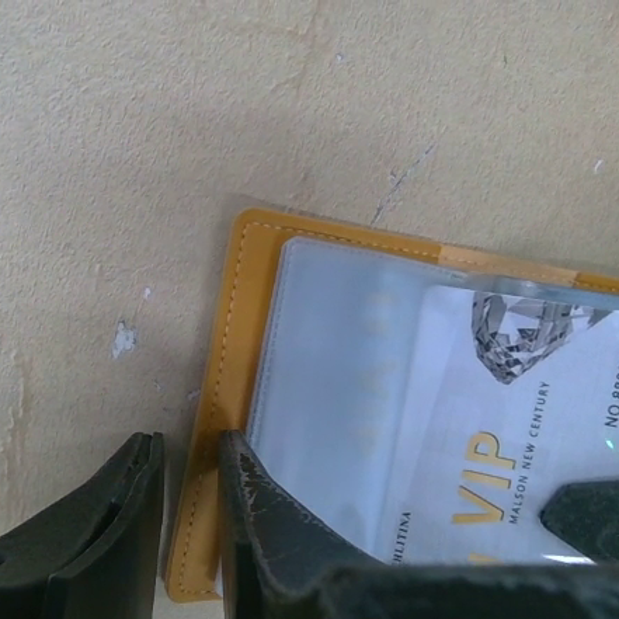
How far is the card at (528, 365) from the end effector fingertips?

About 0.087 m.

